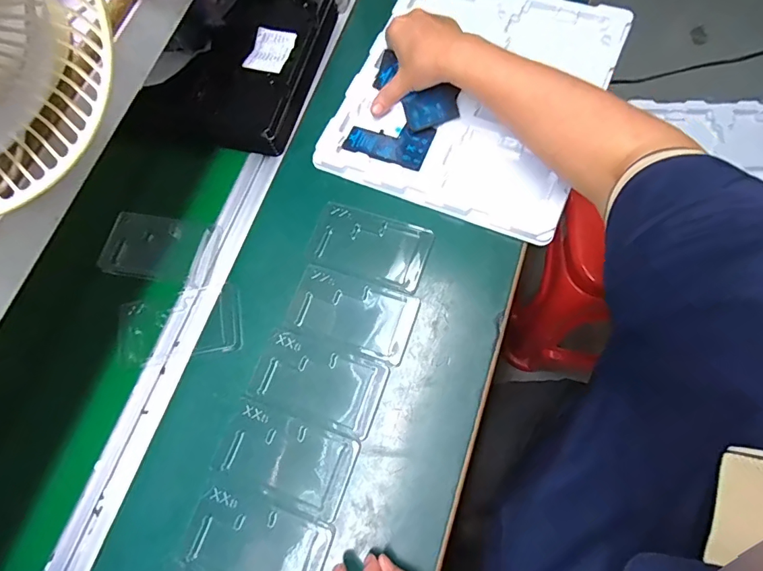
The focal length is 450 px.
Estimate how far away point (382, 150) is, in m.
0.521
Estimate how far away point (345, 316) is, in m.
0.463
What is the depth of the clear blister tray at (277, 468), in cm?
42.5
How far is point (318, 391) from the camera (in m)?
0.445
